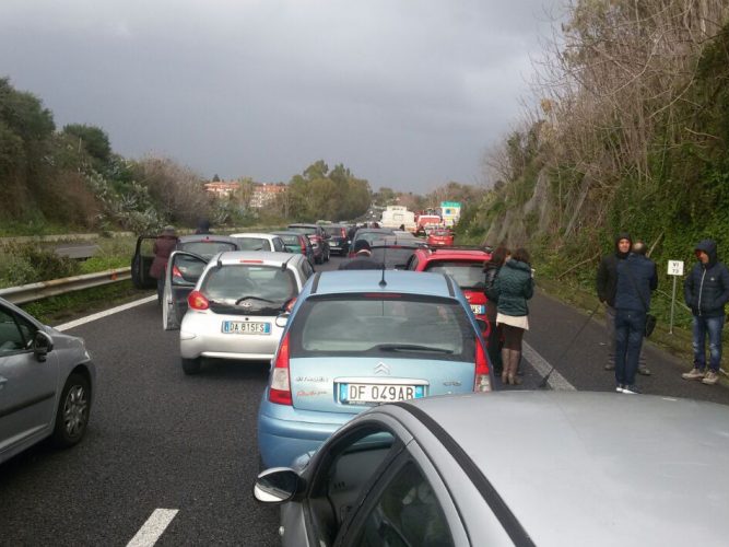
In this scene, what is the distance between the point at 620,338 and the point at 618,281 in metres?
0.64

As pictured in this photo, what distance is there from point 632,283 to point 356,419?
22.5ft

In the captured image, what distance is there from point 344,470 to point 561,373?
747cm

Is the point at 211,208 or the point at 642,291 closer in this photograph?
the point at 642,291

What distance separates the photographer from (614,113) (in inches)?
886

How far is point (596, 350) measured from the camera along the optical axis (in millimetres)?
12594

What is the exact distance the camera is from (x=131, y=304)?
16.0m

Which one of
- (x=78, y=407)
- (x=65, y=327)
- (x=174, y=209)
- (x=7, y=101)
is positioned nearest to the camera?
(x=78, y=407)

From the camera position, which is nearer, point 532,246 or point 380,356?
point 380,356

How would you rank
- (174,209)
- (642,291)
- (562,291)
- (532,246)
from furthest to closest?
1. (174,209)
2. (532,246)
3. (562,291)
4. (642,291)

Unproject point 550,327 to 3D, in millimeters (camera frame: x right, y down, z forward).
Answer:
(3500, 1021, 15351)

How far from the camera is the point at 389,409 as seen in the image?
8.81ft

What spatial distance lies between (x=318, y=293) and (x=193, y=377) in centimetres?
385

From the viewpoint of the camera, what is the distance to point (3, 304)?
18.6ft

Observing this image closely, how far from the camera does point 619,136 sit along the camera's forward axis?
22825 mm

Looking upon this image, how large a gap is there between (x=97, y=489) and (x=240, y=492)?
0.96m

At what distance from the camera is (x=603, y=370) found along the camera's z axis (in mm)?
10779

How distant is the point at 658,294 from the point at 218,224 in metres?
62.9

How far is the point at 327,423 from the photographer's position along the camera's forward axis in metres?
5.12

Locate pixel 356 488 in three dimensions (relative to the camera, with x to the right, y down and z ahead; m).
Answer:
(-0.03, 0.85, 3.20)

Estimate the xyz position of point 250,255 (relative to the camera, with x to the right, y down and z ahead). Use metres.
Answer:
(-1.40, -0.22, 9.84)

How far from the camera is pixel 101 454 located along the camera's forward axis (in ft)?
20.2

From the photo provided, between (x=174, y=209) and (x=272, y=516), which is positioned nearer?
(x=272, y=516)
